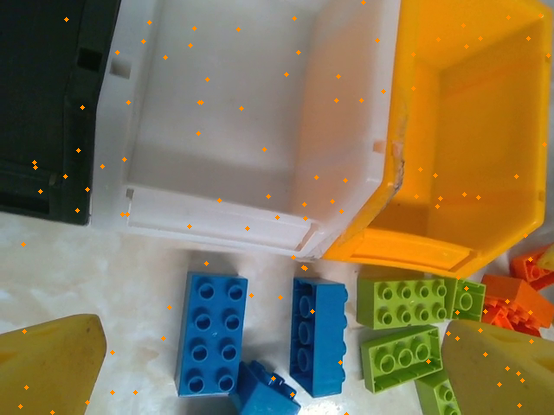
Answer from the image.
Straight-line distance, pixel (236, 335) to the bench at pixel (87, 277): 8.6 cm.
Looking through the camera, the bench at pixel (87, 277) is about 18.0 cm away.
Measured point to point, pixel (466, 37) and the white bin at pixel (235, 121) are 17.5 cm apart.
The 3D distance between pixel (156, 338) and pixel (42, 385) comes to 12.6 cm.
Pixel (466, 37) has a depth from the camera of 23.8 cm.
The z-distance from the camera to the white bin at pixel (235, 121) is 21.3 cm.
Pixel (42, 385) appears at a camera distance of 7.1 cm.
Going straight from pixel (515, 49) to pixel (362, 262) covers 17.6 cm.
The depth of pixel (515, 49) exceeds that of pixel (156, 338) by 3.3 cm.
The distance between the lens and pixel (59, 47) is 17.8 cm.
